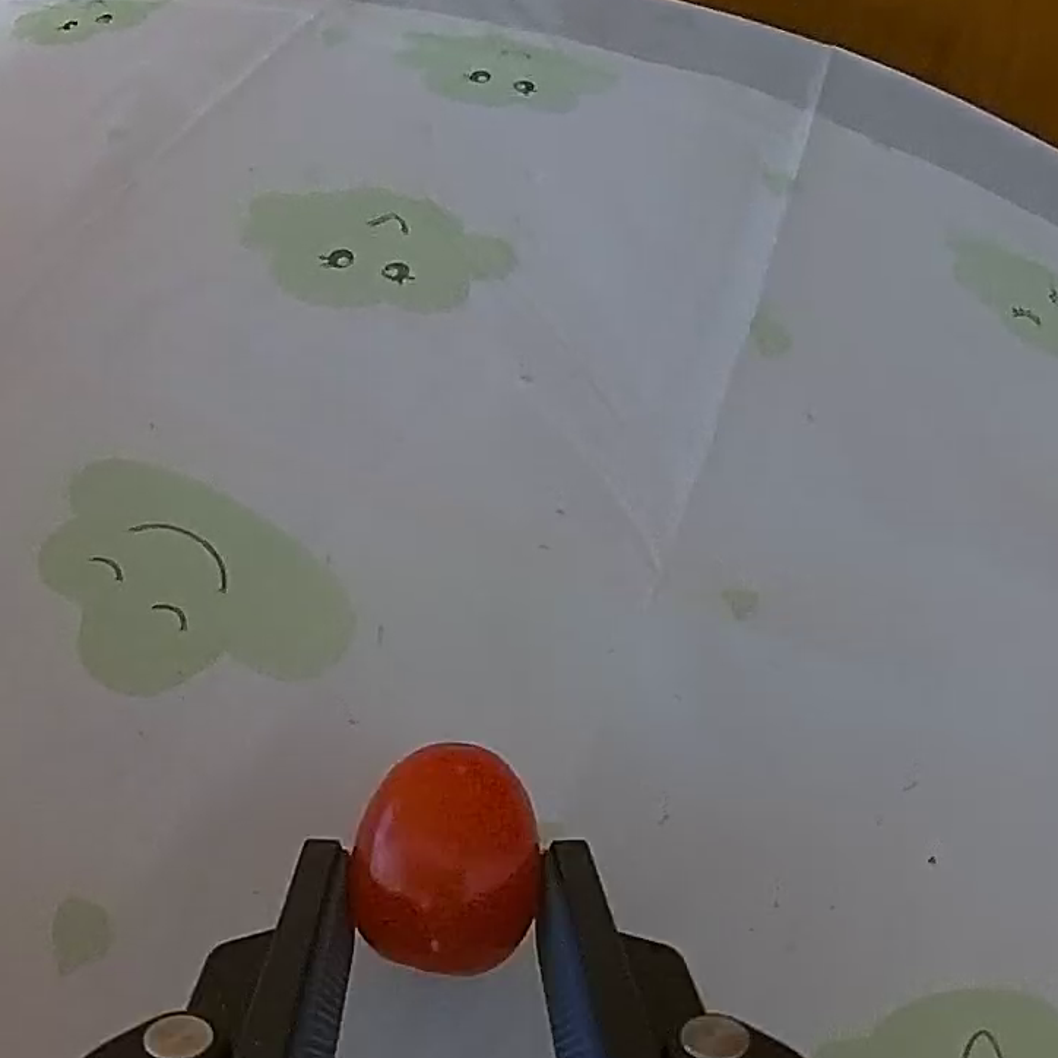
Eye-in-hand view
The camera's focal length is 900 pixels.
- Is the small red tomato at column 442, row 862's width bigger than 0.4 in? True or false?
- true
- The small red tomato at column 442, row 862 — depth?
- approximately 109 mm
